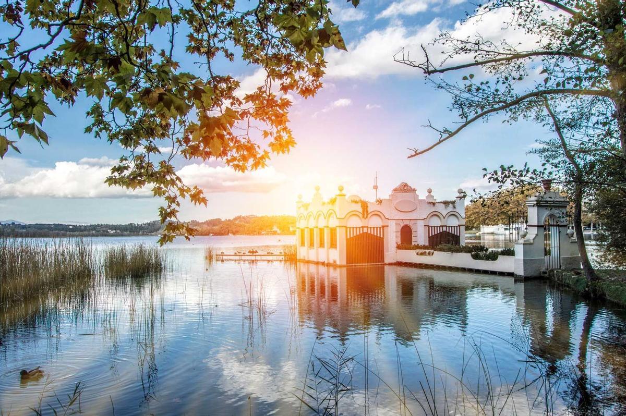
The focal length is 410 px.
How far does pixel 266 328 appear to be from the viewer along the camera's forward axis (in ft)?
32.3

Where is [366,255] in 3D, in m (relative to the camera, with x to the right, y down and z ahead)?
(3.35, 2.96, 25.89)

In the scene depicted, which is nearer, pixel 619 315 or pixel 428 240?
pixel 619 315

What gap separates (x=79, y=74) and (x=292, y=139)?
3354mm

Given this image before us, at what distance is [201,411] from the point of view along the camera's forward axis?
18.3ft

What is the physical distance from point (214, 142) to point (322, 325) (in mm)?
7391

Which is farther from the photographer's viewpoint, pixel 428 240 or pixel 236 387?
pixel 428 240

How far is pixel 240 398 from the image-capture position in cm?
598

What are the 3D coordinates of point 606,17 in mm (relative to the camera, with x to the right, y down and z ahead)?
(5040, -3275, 7090)

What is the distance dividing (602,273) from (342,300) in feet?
31.6

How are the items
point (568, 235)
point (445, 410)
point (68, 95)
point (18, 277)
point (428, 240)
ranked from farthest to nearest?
1. point (428, 240)
2. point (568, 235)
3. point (18, 277)
4. point (68, 95)
5. point (445, 410)

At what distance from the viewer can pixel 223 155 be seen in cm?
728

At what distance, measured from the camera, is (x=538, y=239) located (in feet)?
57.6

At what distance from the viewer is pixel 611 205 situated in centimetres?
1221

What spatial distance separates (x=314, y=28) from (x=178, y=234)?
4.44 metres

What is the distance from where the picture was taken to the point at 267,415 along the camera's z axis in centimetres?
544

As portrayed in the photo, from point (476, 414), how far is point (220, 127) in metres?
4.74

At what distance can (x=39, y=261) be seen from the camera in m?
15.4

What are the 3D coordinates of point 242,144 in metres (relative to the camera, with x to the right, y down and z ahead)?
(-1.27, -1.14, 7.43)

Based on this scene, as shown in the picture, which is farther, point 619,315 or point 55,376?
point 619,315

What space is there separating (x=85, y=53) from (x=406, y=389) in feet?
19.1

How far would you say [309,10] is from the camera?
346cm

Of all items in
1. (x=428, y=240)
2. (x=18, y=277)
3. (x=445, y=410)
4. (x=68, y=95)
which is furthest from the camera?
(x=428, y=240)
